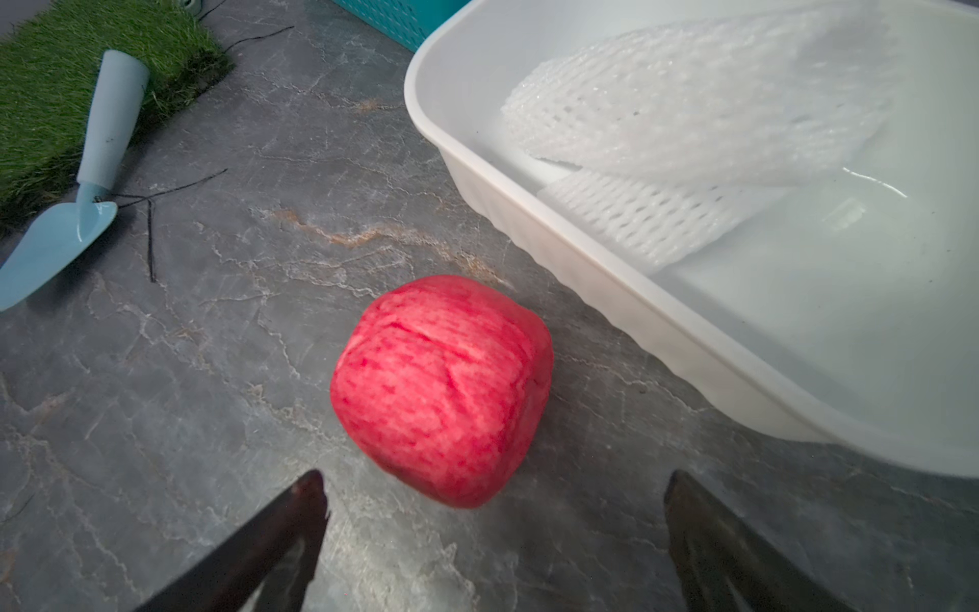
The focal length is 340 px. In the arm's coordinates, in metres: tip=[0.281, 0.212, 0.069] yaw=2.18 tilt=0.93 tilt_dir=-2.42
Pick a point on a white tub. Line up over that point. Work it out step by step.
White tub: pixel (814, 322)
Going straight down, the gripper lands at: (494, 493)
Gap right in the picture ≈ 0.133 m
Gap up in the picture ≈ 0.062 m
Picture right, in the arm's axes = (cos(yaw), sin(yaw)) = (cos(2.18), sin(2.18)) = (-0.572, 0.820)
Picture up, in the arm's axes = (-sin(yaw), cos(yaw)) = (-0.820, -0.572)
Move = gap right × picture right + gap up × picture up = 0.133 × (-0.572, 0.820) + 0.062 × (-0.820, -0.572) = (-0.127, 0.074) m
Goal = tip + move = (0.281, 0.212) + (-0.127, 0.074) = (0.154, 0.286) m
Distance to move = √((-0.127)² + 0.074²) = 0.147 m
Lined up to begin with (within 0.02 m)? 0.147 ≥ 0.02, so no
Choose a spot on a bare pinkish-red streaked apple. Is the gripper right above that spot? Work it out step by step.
Bare pinkish-red streaked apple: pixel (440, 385)
Going straight down, the gripper lands at: (494, 493)
Gap right in the picture ≈ -0.013 m
Gap up in the picture ≈ 0.025 m
Picture right, in the arm's axes = (cos(yaw), sin(yaw)) = (cos(2.18), sin(2.18)) = (-0.572, 0.820)
Picture up, in the arm's axes = (-sin(yaw), cos(yaw)) = (-0.820, -0.572)
Move = gap right × picture right + gap up × picture up = -0.013 × (-0.572, 0.820) + 0.025 × (-0.820, -0.572) = (-0.013, -0.025) m
Goal = tip + move = (0.281, 0.212) + (-0.013, -0.025) = (0.268, 0.187) m
Distance to move = √((-0.013)² + (-0.025)²) = 0.028 m
Lined up (within 0.02 m)? 0.028 ≥ 0.02, so no
